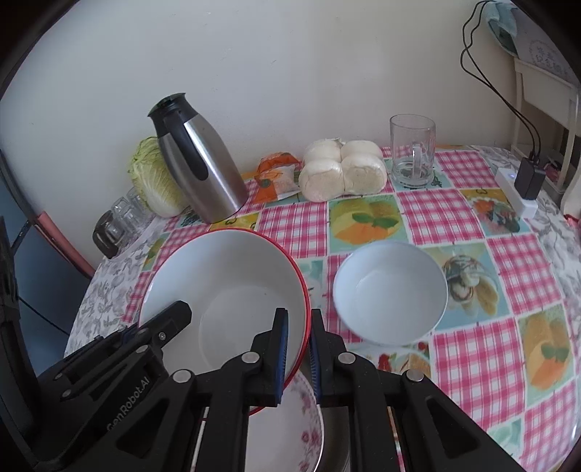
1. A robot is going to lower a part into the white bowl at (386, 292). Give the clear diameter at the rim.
10.4cm
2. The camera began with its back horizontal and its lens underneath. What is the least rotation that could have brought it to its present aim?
46 degrees
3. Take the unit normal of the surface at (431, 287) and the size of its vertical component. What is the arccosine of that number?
47 degrees
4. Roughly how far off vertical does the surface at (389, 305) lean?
89 degrees
